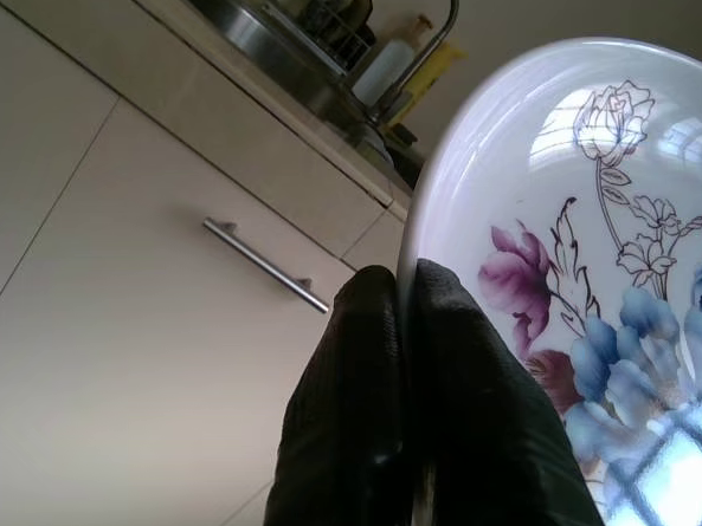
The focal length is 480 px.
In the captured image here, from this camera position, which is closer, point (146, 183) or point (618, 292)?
point (618, 292)

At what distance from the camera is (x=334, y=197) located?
449 mm

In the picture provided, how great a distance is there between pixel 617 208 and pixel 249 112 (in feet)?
1.10

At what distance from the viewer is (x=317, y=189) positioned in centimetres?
44.5

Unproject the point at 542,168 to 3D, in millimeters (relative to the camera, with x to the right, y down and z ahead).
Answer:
(55, -27, 135)

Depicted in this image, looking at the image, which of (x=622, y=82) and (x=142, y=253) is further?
(x=142, y=253)

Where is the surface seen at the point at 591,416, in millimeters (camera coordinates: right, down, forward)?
(62, 40, 124)

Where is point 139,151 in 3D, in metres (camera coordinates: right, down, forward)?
(-0.194, -0.102, 0.435)

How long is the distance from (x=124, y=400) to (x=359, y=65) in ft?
2.28

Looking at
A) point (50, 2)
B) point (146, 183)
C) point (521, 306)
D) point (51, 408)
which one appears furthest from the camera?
point (51, 408)

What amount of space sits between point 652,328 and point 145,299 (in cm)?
48.5

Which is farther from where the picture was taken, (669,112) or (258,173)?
(258,173)

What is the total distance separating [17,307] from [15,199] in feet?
0.44

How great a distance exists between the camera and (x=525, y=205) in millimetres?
132

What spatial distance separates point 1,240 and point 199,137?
0.805 ft

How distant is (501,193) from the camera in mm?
127

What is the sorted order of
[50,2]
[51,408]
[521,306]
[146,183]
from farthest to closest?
[51,408], [146,183], [50,2], [521,306]

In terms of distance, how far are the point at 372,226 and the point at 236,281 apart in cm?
15.5

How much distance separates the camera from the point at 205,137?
42.3 centimetres

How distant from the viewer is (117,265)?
0.50 meters

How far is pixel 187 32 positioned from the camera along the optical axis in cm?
38.2

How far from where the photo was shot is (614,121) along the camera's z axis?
0.14 metres

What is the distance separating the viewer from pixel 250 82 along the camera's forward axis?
40.2 cm
